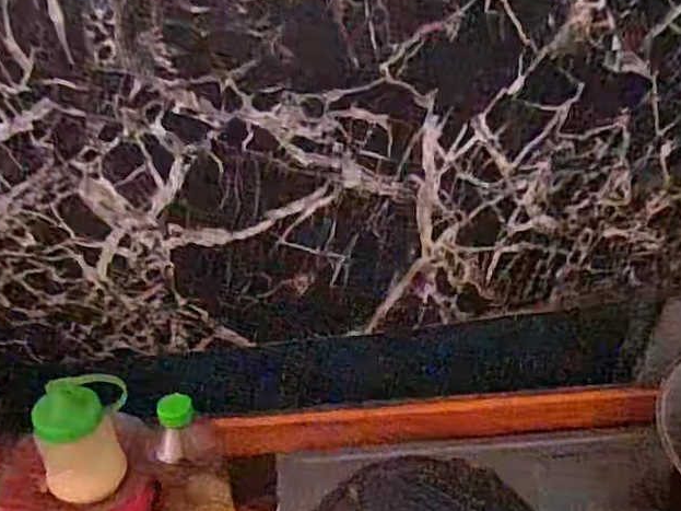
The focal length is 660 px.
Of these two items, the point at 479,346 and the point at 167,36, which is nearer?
the point at 167,36

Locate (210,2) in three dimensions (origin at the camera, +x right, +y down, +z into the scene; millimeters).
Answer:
(-111, -211, 611)

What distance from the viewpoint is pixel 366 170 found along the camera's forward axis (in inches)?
28.31

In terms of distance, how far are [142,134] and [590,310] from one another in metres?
0.60

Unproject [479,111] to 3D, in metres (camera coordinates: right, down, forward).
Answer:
(0.145, -0.145, 0.711)

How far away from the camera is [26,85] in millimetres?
615

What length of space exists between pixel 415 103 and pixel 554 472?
447 millimetres

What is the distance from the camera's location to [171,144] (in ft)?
2.17

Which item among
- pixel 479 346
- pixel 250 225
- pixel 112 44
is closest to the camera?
pixel 112 44

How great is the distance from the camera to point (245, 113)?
66.1cm

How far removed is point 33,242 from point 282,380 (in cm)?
31.6

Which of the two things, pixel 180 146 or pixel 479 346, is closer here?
pixel 180 146

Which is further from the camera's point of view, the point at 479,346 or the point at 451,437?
the point at 479,346

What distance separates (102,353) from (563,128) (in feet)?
1.89

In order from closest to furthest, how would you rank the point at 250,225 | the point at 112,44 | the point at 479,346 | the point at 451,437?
1. the point at 112,44
2. the point at 250,225
3. the point at 451,437
4. the point at 479,346

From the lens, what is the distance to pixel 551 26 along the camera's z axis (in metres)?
0.68

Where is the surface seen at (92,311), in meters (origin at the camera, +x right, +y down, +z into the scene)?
(-0.274, 0.066, 0.738)

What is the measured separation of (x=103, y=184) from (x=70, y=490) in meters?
0.30

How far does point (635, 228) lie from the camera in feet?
2.75

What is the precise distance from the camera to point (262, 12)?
0.62 m

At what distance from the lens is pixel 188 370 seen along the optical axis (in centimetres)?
79.2

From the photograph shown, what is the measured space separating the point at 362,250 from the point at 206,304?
19.0 cm

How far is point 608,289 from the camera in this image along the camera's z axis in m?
0.87
